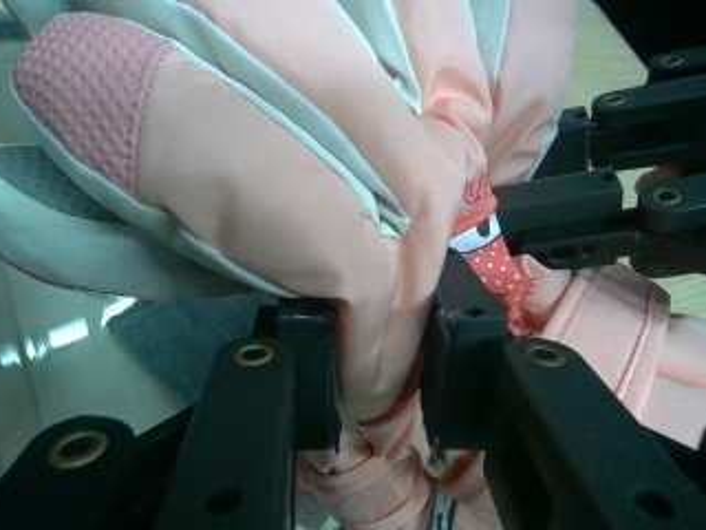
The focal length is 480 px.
How far does pixel x=512, y=266 lie from the point of view of this shot? No need to be exact. 11cm
Looking at this photo, is pixel x=56, y=387 or pixel x=58, y=246 farther from where the picture was taken? Pixel x=56, y=387
depth of the glove at x=301, y=166
No need to be exact. 7cm
Work out how far pixel x=120, y=162 is from the camera's viewpoint. No need to be exact. 7cm
